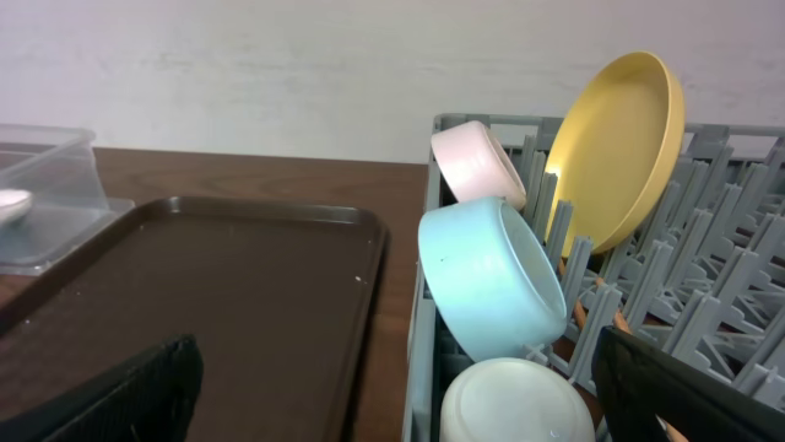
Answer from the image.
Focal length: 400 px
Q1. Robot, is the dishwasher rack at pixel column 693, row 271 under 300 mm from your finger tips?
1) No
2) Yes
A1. 1) No

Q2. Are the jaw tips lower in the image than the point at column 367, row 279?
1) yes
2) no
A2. 1) yes

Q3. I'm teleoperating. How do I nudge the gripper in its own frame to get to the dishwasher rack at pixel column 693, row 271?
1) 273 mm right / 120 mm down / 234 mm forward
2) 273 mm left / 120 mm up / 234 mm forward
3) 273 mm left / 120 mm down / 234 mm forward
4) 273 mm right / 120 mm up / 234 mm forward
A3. 1) 273 mm right / 120 mm down / 234 mm forward

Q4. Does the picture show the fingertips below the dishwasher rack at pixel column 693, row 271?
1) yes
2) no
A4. 1) yes

